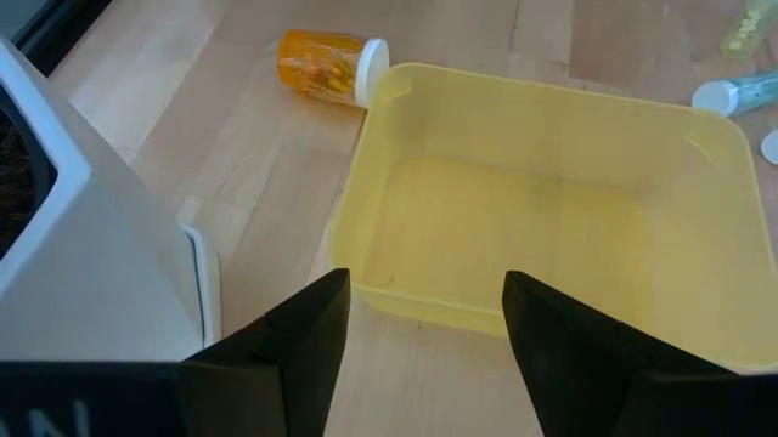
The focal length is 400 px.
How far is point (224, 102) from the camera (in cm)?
28.7
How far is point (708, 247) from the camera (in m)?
0.20
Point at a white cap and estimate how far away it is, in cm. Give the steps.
Position in the image: (373, 60)
Opposite edges: (358, 104), (382, 40)
Apparent size = √((382 - 358)² + (104 - 40)²) = 68 px
Real size ≈ 4.3 cm
Distance from the camera = focal length × real size / apparent size = 400 × 4.3 / 68 = 25.3 cm
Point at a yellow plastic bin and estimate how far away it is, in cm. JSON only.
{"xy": [581, 188], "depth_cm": 25.7}
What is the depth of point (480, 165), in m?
0.26
